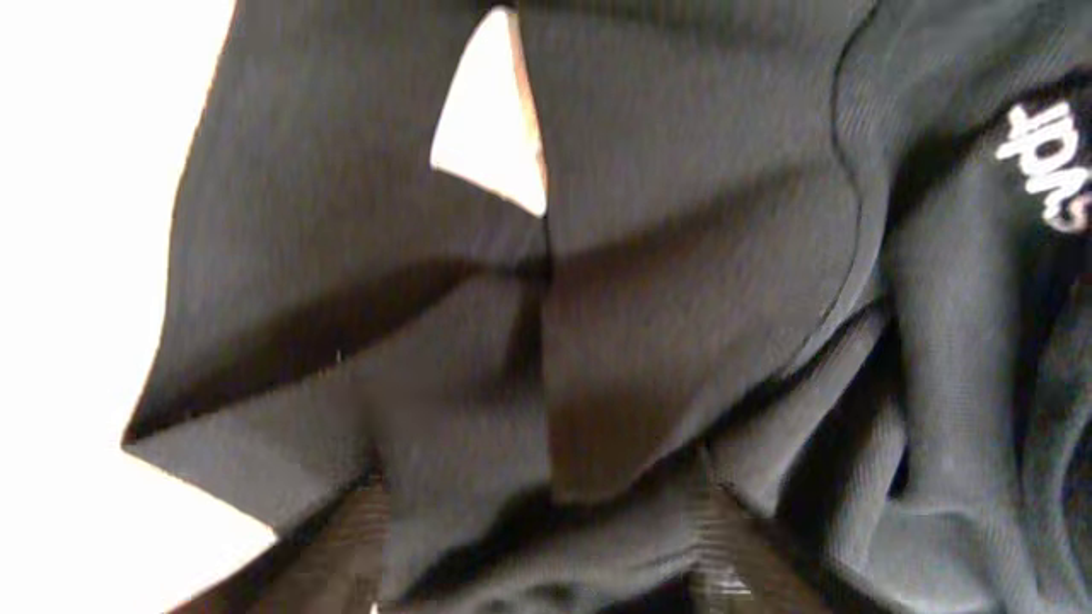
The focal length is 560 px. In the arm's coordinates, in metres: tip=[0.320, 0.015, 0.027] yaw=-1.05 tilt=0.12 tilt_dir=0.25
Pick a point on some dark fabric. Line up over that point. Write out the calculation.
Dark fabric: at (787, 297)
Spot straight below the gripper: (539, 447)
Error right in the picture ~ 0.047 m
Error up in the picture ~ 0.032 m
Picture right, in the arm's axes = (cos(yaw), sin(yaw)) = (cos(-1.05), sin(-1.05)) = (0.498, -0.867)
Picture up, in the arm's axes = (-sin(yaw), cos(yaw)) = (0.867, 0.498)
Move = error right * picture right + error up * picture up = 0.047 * (0.498, -0.867) + 0.032 * (0.867, 0.498) = (0.051, -0.025) m
Target = tip + move = (0.320, 0.015) + (0.051, -0.025) = (0.371, -0.010) m
Distance to move = sqrt(0.051**2 + (-0.025)**2) = 0.057 m
Lined up before moving (within 0.02 m)? 0.057 >= 0.02, so no
